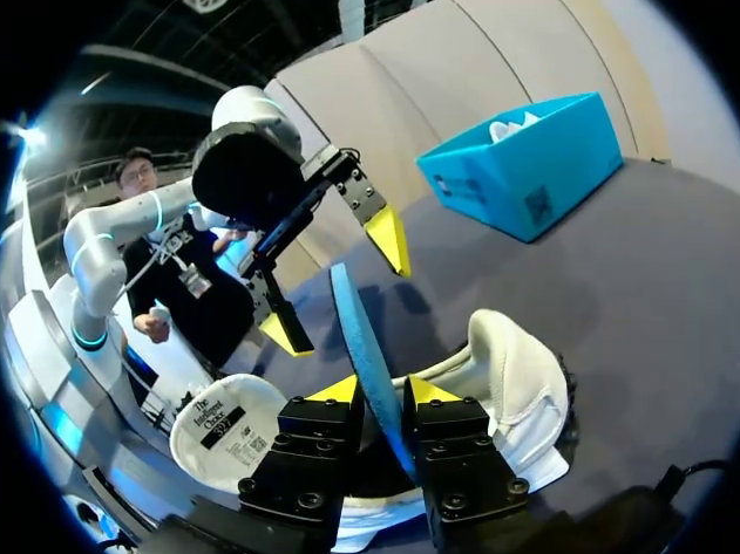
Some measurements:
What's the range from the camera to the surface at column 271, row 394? The surface at column 271, row 394 sits about 12.0 centimeters away.
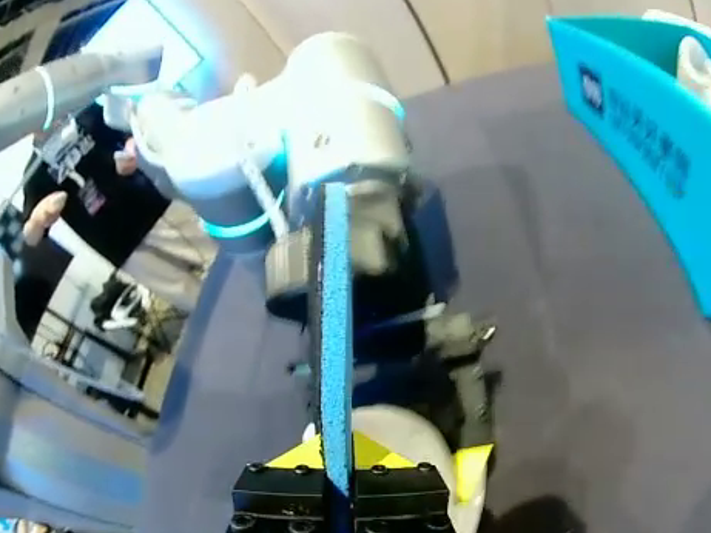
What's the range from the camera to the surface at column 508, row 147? The surface at column 508, row 147 sits about 37.0 centimeters away.
